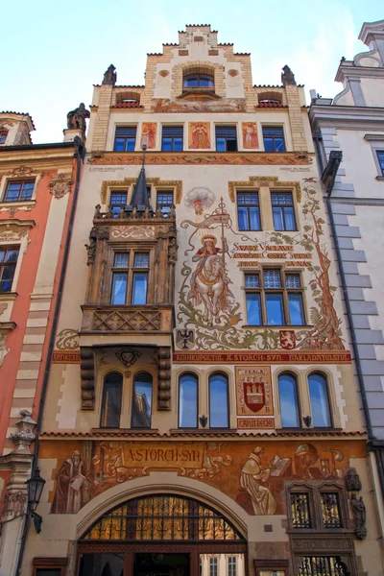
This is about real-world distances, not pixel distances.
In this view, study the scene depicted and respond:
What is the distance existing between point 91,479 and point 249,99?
1730 centimetres

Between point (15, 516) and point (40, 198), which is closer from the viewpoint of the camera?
point (15, 516)

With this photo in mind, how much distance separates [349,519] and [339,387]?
3773 mm

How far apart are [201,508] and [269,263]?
847 cm

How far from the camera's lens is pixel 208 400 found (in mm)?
15734

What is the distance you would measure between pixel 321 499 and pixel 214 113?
16.2 metres

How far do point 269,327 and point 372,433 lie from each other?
175 inches

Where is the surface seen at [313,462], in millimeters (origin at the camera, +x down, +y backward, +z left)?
(4973, -14586, -3466)

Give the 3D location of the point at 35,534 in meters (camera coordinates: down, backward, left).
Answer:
(6.54, -13.57, 4.17)

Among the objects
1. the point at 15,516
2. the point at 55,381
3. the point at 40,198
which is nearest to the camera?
the point at 15,516

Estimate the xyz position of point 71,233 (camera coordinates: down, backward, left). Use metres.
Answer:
(-2.02, -19.00, 4.48)

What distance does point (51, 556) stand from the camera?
1334cm

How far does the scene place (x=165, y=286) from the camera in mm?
16344

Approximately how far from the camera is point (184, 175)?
20.6 metres

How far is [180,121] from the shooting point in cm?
2245

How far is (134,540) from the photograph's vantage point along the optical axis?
45.0 ft

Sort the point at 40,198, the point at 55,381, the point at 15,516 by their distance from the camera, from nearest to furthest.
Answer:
the point at 15,516
the point at 55,381
the point at 40,198

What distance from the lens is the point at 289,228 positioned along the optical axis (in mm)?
19359

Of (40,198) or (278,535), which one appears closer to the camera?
(278,535)

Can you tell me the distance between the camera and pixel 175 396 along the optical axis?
15.7 metres

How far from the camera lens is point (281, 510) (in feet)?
45.7

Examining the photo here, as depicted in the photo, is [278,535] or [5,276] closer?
[278,535]

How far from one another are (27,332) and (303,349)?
9.05 meters
